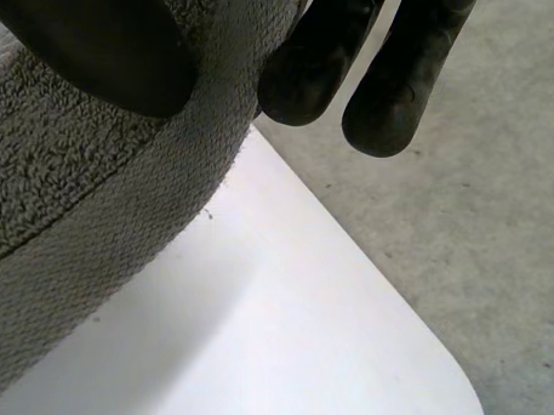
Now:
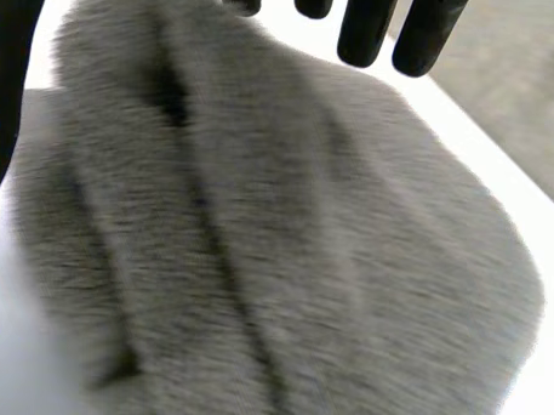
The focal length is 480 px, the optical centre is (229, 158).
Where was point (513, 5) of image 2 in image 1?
out of view
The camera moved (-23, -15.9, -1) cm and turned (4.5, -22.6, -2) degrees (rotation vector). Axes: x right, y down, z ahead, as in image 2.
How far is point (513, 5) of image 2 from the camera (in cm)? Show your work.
Same point in image 1: out of view, so can't triangulate
Depth by eye ≈ 57.6 cm
